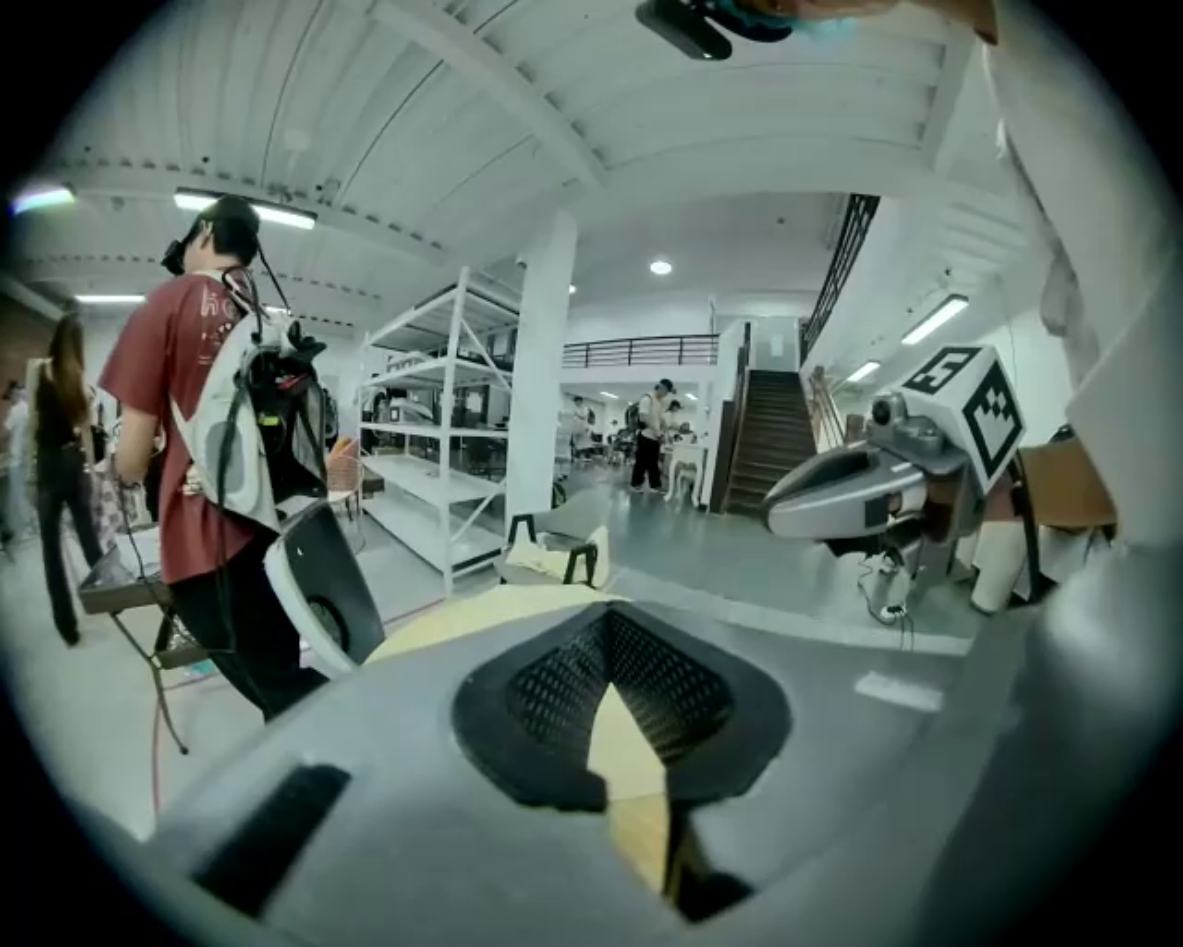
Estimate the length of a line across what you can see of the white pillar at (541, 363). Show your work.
Physical size ≈ 30.0 cm
Edge pixels: (514, 361), (560, 365)
Size in pixels = √((560 - 514)² + (365 - 361)²) = 46 px
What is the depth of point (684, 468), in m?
3.379
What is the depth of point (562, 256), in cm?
160.5
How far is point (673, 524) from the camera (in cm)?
266.3
